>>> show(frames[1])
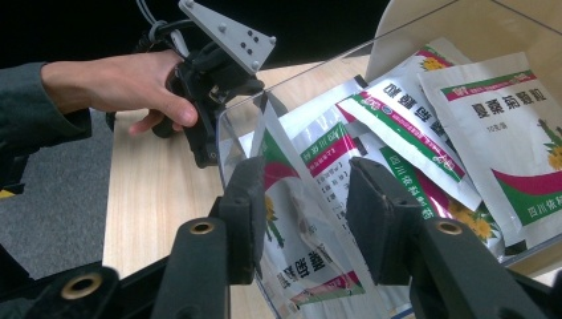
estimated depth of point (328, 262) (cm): 10
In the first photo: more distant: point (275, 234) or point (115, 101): point (115, 101)
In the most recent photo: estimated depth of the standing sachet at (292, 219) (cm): 11
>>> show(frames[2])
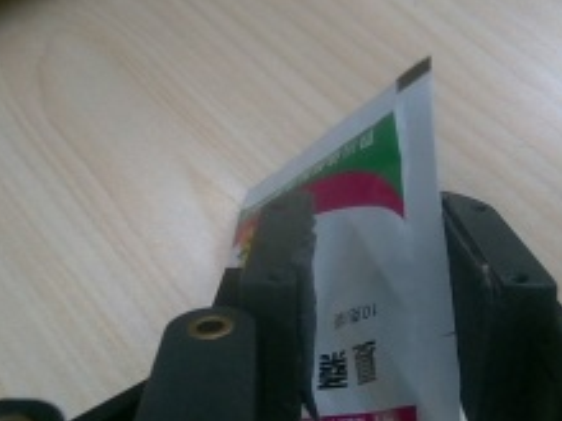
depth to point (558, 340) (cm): 7
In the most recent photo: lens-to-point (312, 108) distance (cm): 18
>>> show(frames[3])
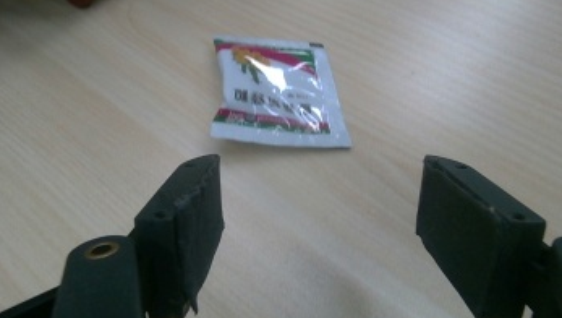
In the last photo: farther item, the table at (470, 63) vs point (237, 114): table at (470, 63)
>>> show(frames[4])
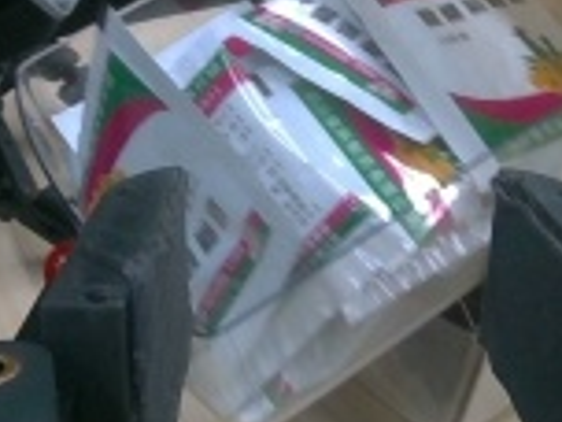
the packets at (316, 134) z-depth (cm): 22
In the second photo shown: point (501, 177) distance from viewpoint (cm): 17
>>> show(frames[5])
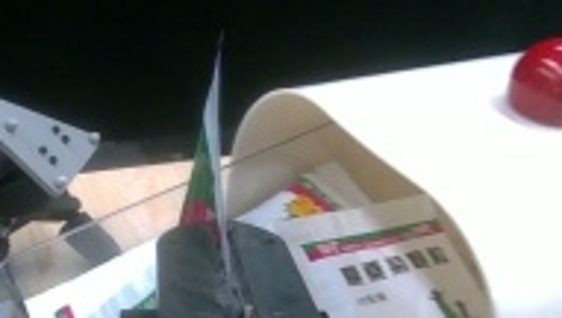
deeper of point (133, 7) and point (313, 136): point (133, 7)
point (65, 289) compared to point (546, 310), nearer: point (546, 310)
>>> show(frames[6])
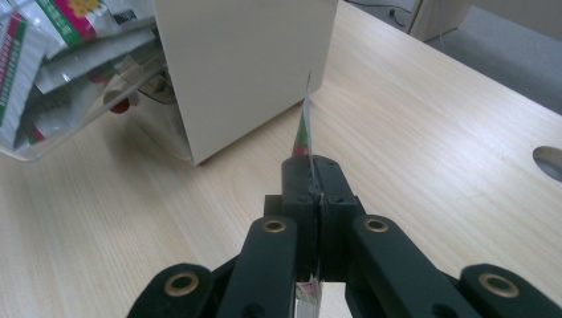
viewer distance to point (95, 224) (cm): 21
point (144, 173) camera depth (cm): 24
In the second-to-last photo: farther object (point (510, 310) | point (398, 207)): point (398, 207)
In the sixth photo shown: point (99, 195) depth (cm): 23
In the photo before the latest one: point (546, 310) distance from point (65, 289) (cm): 16
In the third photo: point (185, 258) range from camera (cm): 7
